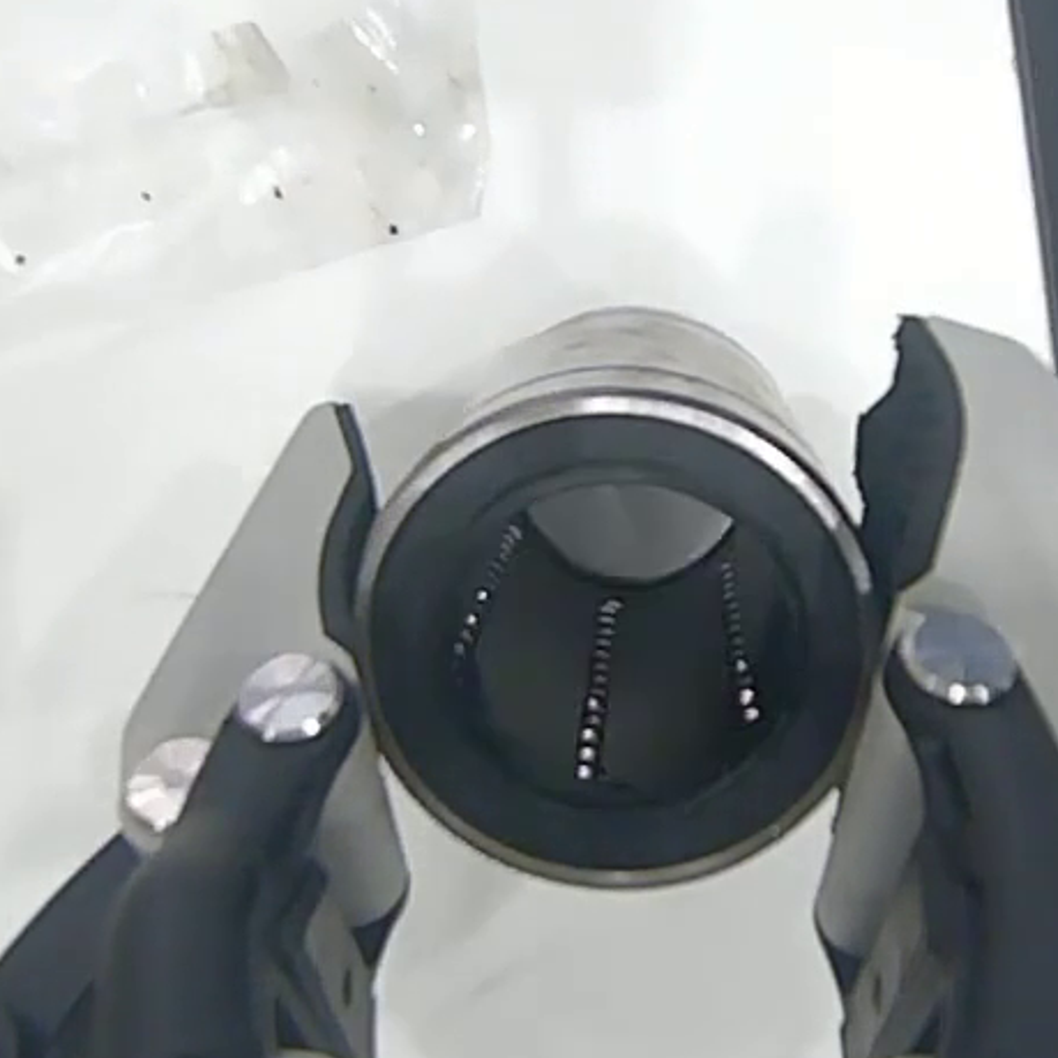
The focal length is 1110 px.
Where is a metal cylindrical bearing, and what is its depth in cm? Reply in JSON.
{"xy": [625, 669], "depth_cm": 12.8}
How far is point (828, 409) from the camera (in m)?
0.180
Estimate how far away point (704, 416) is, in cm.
9.9
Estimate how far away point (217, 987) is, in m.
0.069
